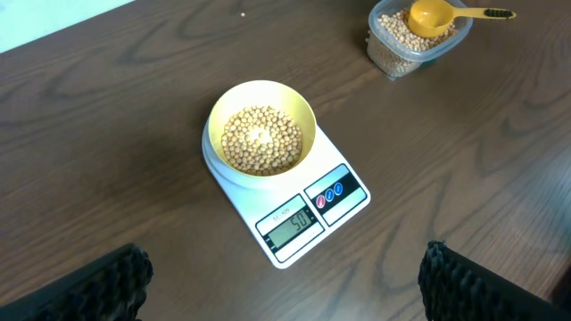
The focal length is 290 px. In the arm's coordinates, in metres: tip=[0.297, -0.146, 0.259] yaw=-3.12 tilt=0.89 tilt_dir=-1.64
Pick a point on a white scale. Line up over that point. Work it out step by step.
White scale: pixel (294, 212)
Spot straight below the gripper: (261, 284)
Gap right in the image ≈ 0.036 m
Gap up in the image ≈ 0.080 m
Image right, in the arm's axes = (cos(yaw), sin(yaw)) = (cos(-3.12), sin(-3.12)) = (-1.000, -0.022)
Image up, in the arm's axes = (-sin(yaw), cos(yaw)) = (0.022, -1.000)
Move = gap right · image right + gap up · image up = 0.036 · (-1.000, -0.022) + 0.080 · (0.022, -1.000) = (-0.034, -0.081) m
Target = tip + move = (0.297, -0.146) + (-0.034, -0.081) = (0.263, -0.227) m
Distance to move = √((-0.034)² + (-0.081)²) = 0.088 m
Lined up to begin with (within 0.02 m)? 0.088 ≥ 0.02, so no
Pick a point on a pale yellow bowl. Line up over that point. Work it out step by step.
Pale yellow bowl: pixel (259, 93)
Spot straight below the gripper: (261, 284)
Gap right in the image ≈ -0.014 m
Gap up in the image ≈ 0.211 m
Image right, in the arm's axes = (cos(yaw), sin(yaw)) = (cos(-3.12), sin(-3.12)) = (-1.000, -0.022)
Image up, in the arm's axes = (-sin(yaw), cos(yaw)) = (0.022, -1.000)
Move = gap right · image right + gap up · image up = -0.014 · (-1.000, -0.022) + 0.211 · (0.022, -1.000) = (0.019, -0.211) m
Target = tip + move = (0.297, -0.146) + (0.019, -0.211) = (0.316, -0.357) m
Distance to move = √(0.019² + (-0.211)²) = 0.212 m
Lined up to begin with (within 0.02 m)? 0.212 ≥ 0.02, so no
